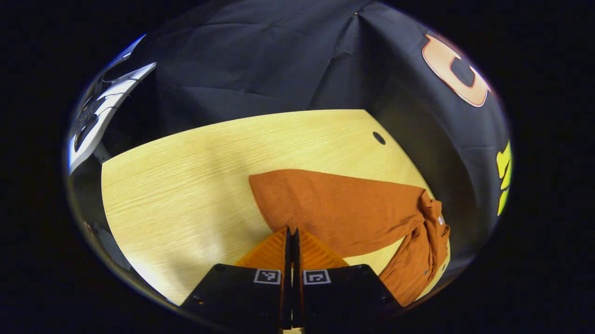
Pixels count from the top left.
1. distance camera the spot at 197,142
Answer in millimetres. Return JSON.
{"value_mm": 174}
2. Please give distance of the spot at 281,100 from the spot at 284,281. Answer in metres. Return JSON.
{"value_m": 0.632}
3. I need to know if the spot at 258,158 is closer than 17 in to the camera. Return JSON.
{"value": true}
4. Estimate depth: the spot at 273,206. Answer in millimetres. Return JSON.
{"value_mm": 165}
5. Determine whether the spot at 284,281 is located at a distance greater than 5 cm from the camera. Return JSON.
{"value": true}
